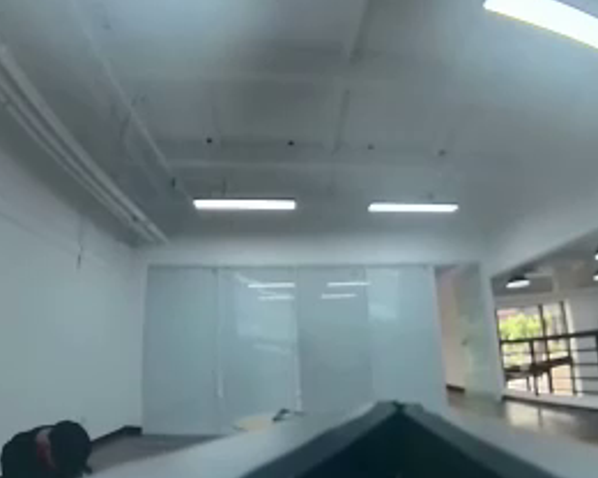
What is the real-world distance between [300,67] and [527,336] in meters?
4.331

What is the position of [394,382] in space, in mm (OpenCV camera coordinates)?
(1239, 1986, 4403)

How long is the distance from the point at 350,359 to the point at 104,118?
4027 millimetres

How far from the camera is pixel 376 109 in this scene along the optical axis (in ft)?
11.502

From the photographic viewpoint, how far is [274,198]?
16.106ft

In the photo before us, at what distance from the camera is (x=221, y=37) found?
2.739 meters

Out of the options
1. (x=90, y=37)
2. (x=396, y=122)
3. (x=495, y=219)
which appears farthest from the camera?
(x=495, y=219)

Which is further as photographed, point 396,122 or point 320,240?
point 320,240

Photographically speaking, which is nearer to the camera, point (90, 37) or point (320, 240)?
point (90, 37)

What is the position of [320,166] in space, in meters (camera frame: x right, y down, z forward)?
(0.270, -0.956, 4.542)

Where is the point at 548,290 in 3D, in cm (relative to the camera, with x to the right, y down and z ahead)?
(327.7, 71.2, 380.5)

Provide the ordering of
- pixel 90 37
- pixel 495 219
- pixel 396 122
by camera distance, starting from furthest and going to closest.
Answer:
pixel 495 219 > pixel 396 122 > pixel 90 37

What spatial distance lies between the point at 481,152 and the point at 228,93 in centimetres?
319.7

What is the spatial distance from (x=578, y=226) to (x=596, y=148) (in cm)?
88.7

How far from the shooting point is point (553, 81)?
2738mm

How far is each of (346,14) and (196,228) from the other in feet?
10.903

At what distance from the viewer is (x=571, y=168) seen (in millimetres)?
3052

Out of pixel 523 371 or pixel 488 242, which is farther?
pixel 488 242

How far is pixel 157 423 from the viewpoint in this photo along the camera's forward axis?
155.88 inches

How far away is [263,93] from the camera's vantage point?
3367 mm

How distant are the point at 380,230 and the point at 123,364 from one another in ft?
12.855

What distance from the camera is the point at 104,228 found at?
4.469 m

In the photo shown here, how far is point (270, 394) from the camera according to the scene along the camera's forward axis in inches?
165.55
